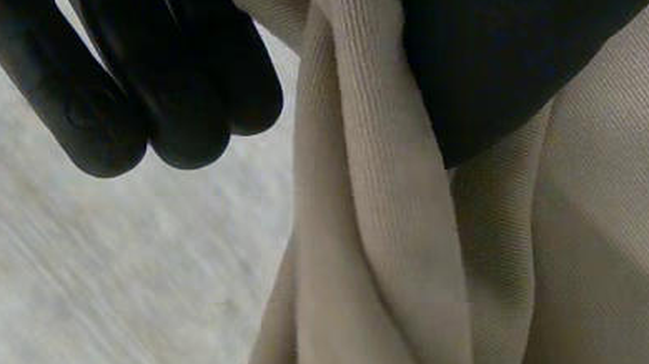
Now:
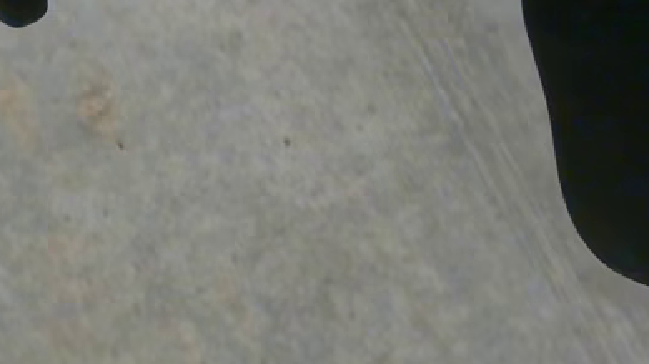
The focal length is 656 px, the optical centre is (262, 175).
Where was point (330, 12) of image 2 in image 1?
out of view
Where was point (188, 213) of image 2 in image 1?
out of view
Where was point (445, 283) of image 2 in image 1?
out of view
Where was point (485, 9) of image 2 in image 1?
[69, 194]
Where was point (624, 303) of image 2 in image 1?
out of view
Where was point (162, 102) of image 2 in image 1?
out of view
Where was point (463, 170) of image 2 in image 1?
[73, 332]
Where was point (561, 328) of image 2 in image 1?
out of view
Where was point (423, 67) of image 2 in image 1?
[23, 254]
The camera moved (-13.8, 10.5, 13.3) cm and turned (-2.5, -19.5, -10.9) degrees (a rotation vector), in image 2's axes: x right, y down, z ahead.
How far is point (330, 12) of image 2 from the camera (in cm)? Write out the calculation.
Same point in image 1: out of view, so can't triangulate
Depth ≈ 49.9 cm
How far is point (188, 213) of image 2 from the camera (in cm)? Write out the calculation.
Same point in image 1: out of view, so can't triangulate
Depth ≈ 48.2 cm
